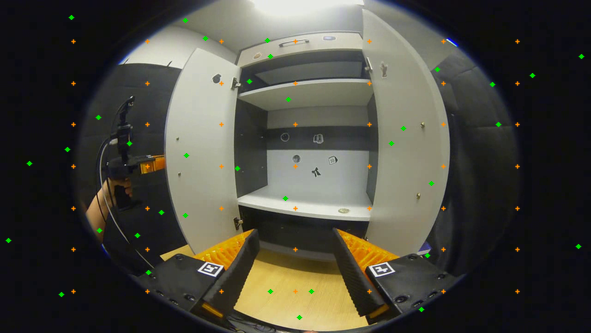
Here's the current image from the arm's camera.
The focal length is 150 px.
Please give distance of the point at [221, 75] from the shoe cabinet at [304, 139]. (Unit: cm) 48.0
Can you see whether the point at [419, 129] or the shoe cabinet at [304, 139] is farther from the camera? shoe cabinet at [304, 139]
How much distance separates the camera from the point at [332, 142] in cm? 64.7
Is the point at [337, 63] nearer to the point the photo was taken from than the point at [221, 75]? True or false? False
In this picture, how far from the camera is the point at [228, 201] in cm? 47.6
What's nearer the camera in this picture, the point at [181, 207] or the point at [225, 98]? point at [181, 207]
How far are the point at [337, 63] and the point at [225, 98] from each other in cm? 45.5
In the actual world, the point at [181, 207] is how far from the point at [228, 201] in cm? 18.7
